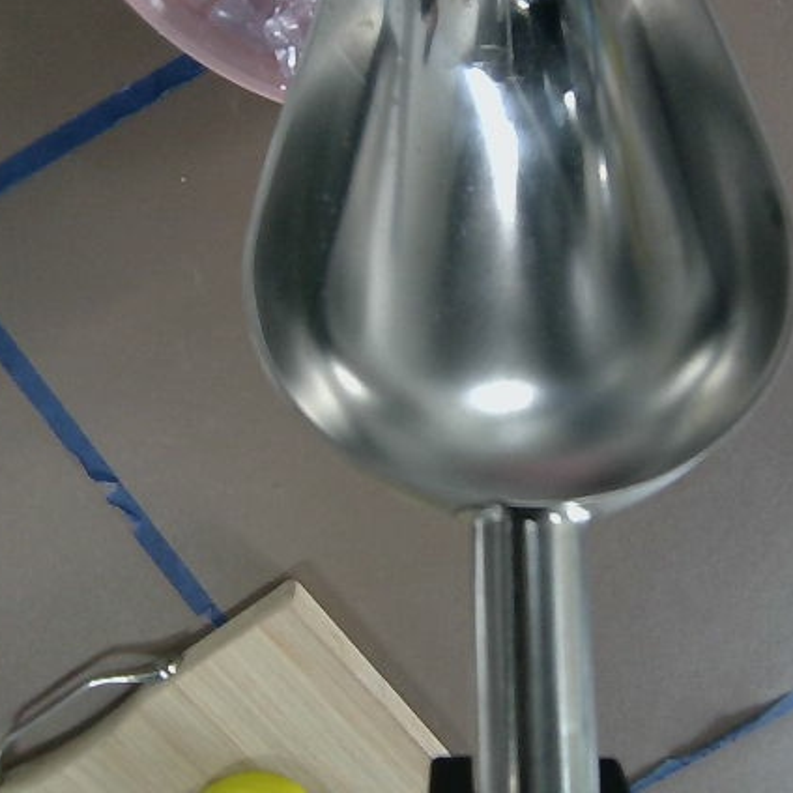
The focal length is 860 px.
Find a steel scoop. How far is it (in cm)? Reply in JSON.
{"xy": [519, 268], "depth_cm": 12.3}
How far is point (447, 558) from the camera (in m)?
0.40
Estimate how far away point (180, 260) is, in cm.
35.1
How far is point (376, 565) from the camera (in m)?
0.39
